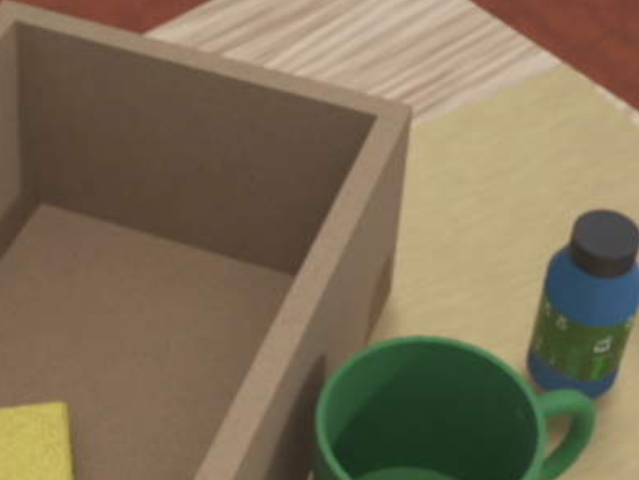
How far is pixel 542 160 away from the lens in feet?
2.607

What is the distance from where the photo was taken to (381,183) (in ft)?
2.014

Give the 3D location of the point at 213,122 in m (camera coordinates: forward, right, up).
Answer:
(0.669, -0.049, 0.054)

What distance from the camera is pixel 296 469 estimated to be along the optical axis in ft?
1.992

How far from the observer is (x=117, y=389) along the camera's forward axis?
668mm

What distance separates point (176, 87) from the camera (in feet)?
2.170

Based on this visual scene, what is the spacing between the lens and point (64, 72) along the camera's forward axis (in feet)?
2.230

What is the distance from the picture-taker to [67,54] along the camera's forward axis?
0.671 m

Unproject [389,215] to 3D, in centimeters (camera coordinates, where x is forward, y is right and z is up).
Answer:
(65.6, 3.2, 1.1)

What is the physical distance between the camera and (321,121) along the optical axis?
645 mm

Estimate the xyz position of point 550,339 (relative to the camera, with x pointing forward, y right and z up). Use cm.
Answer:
(65.9, 10.5, -4.5)

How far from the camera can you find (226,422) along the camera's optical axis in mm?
512
